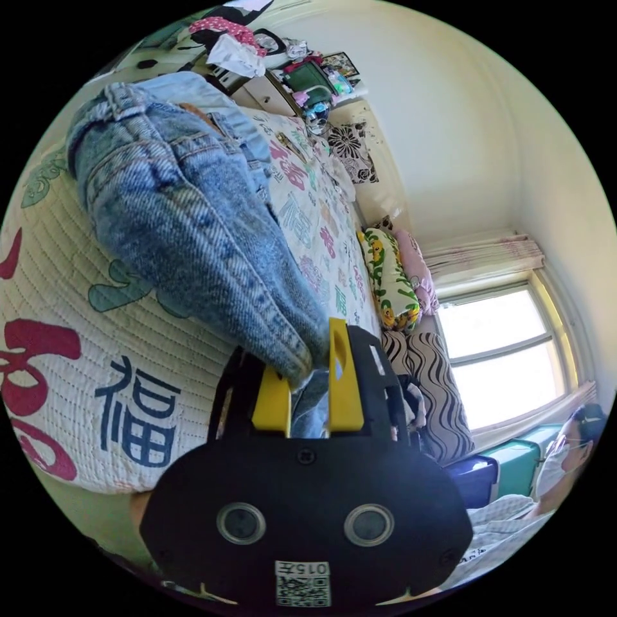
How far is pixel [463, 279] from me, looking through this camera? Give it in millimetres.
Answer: roughly 1513 mm
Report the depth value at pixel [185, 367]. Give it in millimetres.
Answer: roughly 143 mm
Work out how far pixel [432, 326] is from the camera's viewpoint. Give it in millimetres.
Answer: roughly 1423 mm
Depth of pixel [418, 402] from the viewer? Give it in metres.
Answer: roughly 0.777 m
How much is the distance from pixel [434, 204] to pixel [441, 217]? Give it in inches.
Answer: roughly 8.3 in
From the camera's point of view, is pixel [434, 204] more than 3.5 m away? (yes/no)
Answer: no
